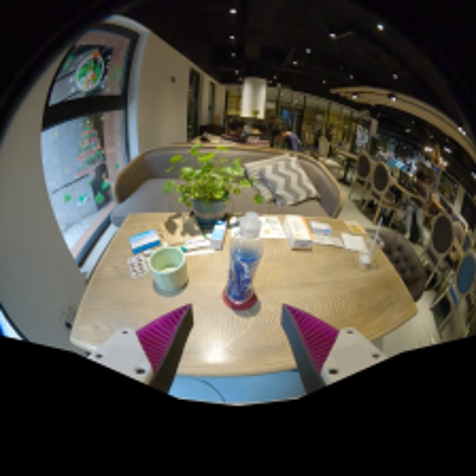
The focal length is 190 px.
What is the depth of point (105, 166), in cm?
121.3
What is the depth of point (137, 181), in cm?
137.0
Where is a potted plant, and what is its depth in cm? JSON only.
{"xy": [207, 188], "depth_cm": 60.5}
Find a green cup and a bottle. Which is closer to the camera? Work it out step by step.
Green cup: pixel (166, 264), depth ≈ 51.7 cm
Bottle: pixel (247, 247), depth ≈ 33.0 cm
Depths: 33.0 < 51.7
Closer to the camera: bottle
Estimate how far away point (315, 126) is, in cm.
526.7
